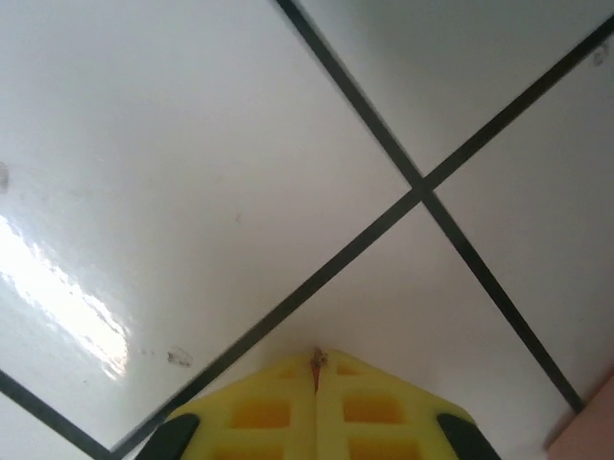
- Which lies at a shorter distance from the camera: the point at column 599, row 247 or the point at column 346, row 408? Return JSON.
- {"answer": "point at column 346, row 408"}
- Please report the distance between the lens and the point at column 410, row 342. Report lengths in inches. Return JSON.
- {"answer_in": 3.9}
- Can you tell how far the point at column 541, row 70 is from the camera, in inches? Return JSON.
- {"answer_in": 3.6}
